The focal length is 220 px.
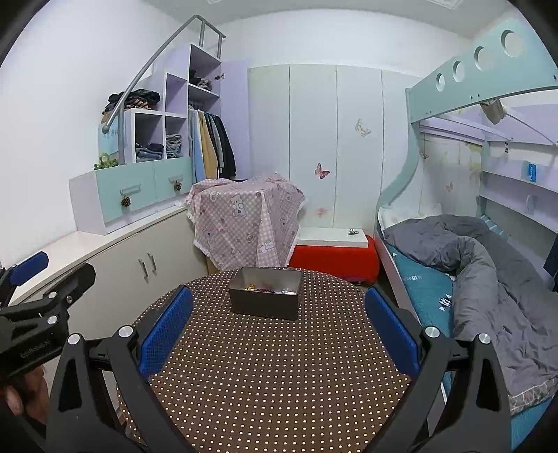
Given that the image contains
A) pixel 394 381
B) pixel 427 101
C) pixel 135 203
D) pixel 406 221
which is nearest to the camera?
pixel 394 381

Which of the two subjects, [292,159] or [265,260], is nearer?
[265,260]

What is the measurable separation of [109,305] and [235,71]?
1.907 meters

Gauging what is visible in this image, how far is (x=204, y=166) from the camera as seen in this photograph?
1368 mm

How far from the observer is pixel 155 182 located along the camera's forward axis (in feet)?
3.364

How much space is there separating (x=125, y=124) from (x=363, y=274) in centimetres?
185.3

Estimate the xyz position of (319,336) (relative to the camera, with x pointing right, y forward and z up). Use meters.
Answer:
(0.078, 0.364, -0.206)

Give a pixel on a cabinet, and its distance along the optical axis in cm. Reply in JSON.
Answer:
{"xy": [140, 258], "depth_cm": 83.7}

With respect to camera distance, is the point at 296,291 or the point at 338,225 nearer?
the point at 296,291

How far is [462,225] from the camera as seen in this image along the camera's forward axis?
1143 millimetres

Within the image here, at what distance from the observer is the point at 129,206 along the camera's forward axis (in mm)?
866

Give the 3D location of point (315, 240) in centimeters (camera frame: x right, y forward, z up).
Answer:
(28.6, 161.8, -10.4)

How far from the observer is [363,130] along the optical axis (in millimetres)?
1539

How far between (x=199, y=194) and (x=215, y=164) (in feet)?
1.097

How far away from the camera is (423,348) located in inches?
2.32

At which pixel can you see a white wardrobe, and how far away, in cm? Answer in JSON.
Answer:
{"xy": [314, 139], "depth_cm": 166.0}

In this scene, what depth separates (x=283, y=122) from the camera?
1.660 metres

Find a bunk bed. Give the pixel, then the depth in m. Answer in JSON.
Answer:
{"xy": [414, 107], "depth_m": 1.253}

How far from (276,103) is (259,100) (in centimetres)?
15.2

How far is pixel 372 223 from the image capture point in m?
1.769
